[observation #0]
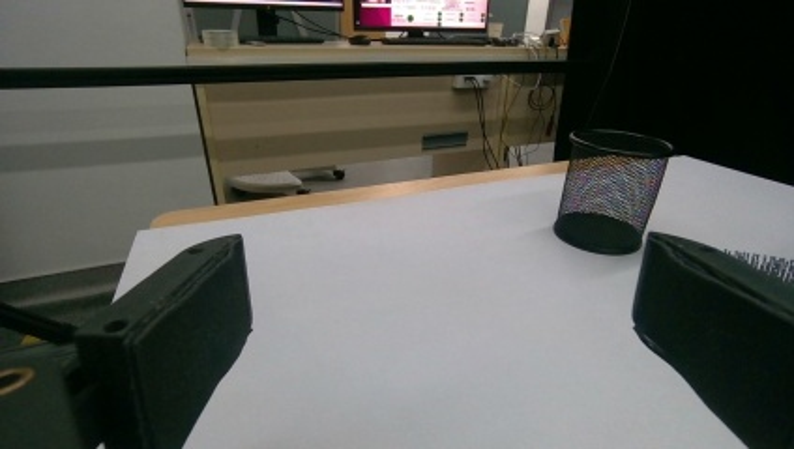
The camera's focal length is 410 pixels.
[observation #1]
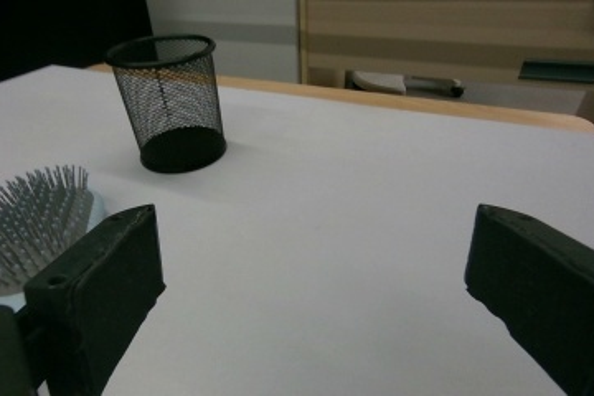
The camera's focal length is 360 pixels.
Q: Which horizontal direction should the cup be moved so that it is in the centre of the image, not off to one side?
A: Right
